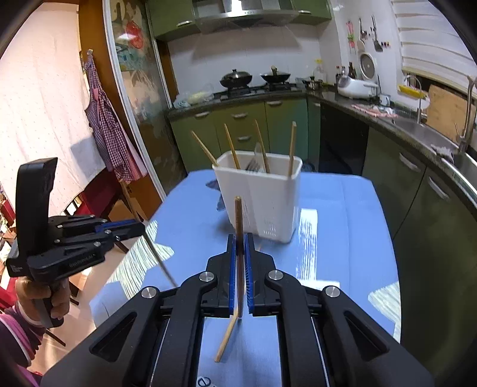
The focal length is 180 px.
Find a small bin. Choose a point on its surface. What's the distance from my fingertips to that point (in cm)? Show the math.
Where the fingertips would meet: pixel (238, 247), depth ≈ 12.9 cm
Small bin: pixel (269, 196), depth ≈ 28.2 cm
Forward = object depth - fingertip depth = 28.2 - 12.9 = 15.3 cm
Right of the fingertips ≈ 4.8 cm
Down from the fingertips ≈ -3.6 cm
Total distance = √(forward² + right² + down²) = √(15.3² + 4.8² + (-3.6)²) = 16.4 cm
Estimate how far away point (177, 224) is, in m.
0.44
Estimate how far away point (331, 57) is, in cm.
131.6
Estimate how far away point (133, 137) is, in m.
1.02
